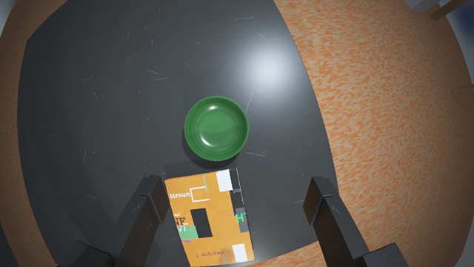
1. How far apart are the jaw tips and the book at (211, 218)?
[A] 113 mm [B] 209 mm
B
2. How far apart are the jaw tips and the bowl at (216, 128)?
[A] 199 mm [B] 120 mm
A
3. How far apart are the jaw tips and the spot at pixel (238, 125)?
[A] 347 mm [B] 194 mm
B
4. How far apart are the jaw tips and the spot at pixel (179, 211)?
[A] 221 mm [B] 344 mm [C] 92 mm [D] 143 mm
A
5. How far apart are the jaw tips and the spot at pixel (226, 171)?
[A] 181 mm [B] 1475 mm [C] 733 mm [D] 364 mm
A
